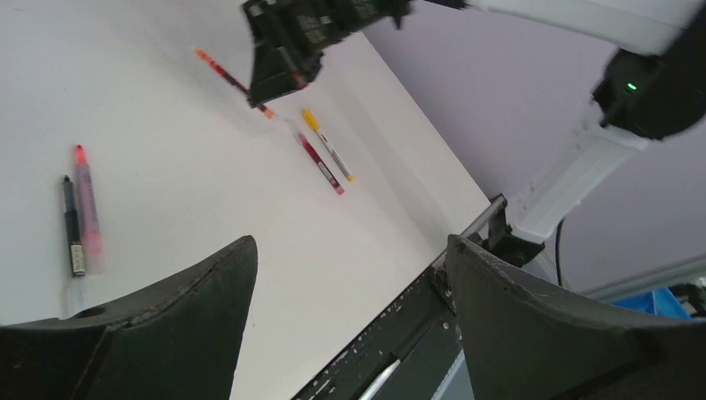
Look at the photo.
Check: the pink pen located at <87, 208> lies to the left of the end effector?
yes

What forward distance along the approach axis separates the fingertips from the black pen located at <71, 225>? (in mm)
Estimated 106 mm.

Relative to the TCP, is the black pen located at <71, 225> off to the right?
no

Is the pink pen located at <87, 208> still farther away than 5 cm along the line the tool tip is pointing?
yes

